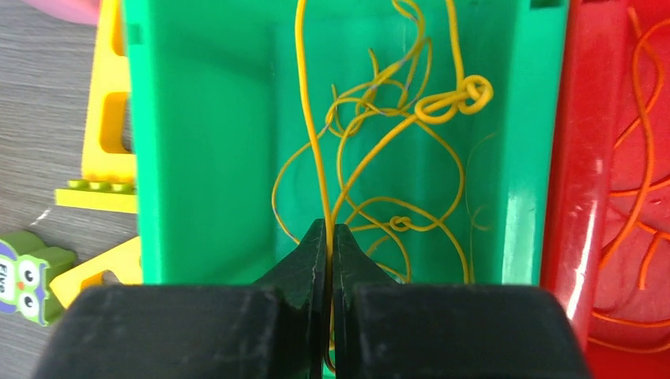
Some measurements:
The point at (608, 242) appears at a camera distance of 6 in.
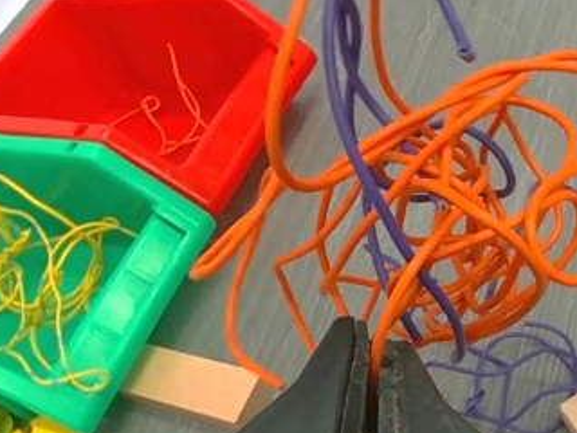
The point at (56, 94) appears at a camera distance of 20 in.
